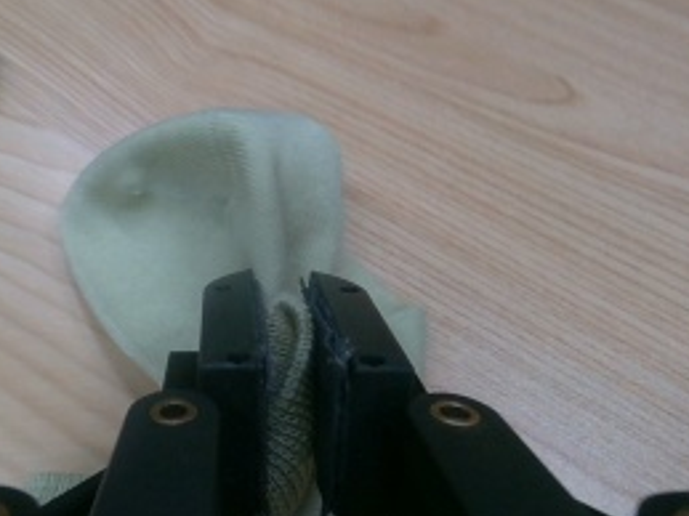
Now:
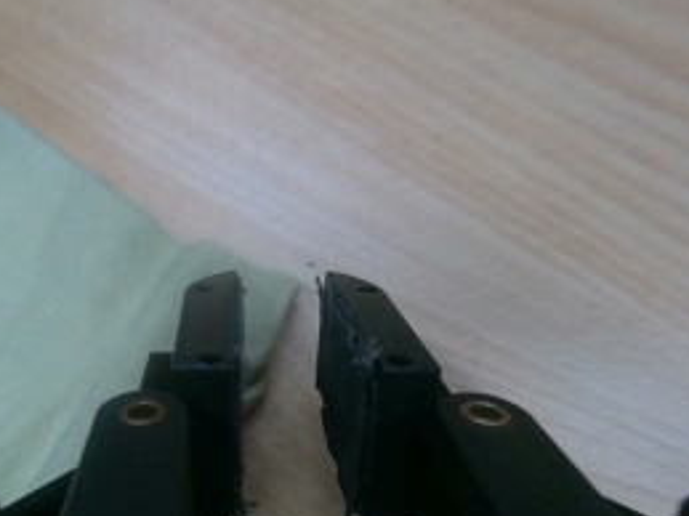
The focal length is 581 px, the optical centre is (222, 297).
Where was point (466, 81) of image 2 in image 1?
out of view
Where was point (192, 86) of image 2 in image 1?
out of view
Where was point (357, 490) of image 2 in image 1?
on the gripper
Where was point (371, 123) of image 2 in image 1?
out of view
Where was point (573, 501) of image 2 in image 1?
on the gripper
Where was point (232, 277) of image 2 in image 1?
moved
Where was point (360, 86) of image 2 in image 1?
out of view
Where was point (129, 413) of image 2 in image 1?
on the gripper
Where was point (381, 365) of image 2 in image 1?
on the gripper
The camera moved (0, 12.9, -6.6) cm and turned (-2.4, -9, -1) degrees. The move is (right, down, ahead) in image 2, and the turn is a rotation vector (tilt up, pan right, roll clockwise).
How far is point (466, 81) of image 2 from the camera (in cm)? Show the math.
Same point in image 1: out of view, so can't triangulate
Estimated depth: about 15.6 cm
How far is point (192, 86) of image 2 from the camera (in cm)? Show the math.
Same point in image 1: out of view, so can't triangulate
Estimated depth: about 16.3 cm
